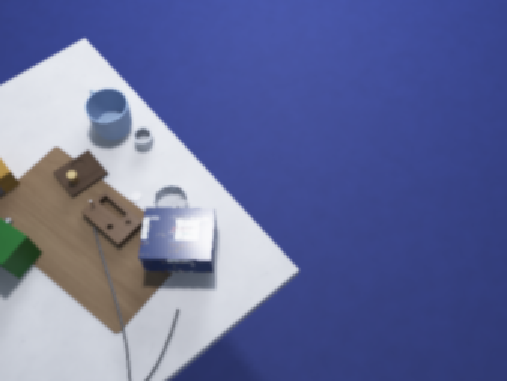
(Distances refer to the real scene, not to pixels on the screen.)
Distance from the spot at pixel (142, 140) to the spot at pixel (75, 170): 15 centimeters
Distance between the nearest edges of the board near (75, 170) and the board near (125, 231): 4 centimeters
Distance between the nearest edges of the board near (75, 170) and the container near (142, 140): 9 centimeters
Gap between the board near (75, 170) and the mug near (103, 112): 4 centimeters
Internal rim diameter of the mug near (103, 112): 9 centimeters
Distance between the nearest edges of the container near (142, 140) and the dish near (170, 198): 12 centimeters
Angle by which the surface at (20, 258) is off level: 89°
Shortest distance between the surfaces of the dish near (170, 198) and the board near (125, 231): 4 centimeters
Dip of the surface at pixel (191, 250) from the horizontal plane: 1°
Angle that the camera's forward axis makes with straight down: 28°
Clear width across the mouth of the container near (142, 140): 3 centimeters
